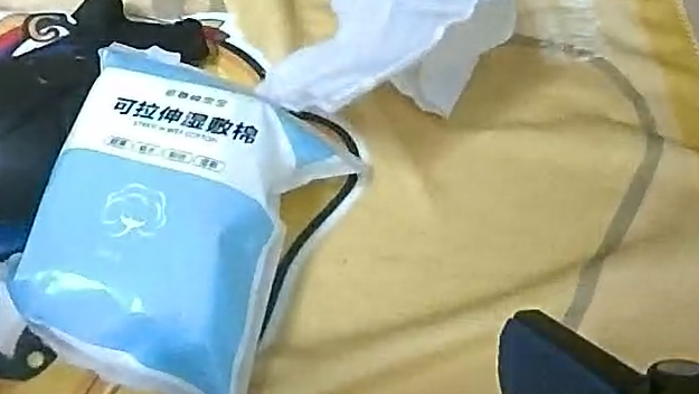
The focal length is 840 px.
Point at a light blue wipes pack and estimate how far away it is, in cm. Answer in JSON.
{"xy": [149, 259], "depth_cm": 21.6}
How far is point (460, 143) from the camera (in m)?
0.284
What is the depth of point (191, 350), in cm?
20.7
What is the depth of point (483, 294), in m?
0.241
